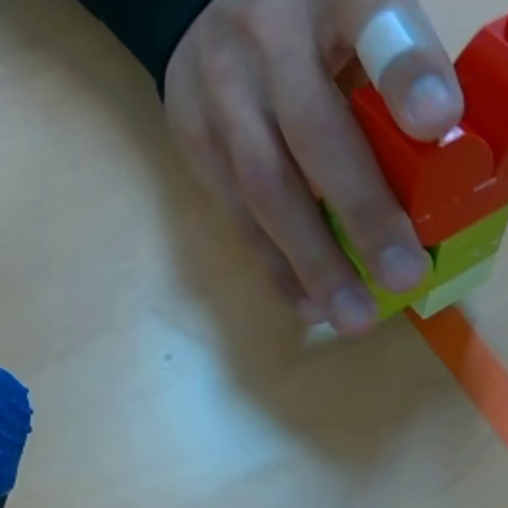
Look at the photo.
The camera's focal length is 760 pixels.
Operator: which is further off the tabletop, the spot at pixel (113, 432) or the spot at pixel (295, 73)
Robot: The spot at pixel (295, 73)
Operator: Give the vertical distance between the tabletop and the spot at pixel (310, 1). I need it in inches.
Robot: About 3.9 in
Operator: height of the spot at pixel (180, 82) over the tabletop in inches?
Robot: About 2.3 in
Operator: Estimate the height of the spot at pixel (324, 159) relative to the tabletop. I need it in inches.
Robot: About 3.2 in
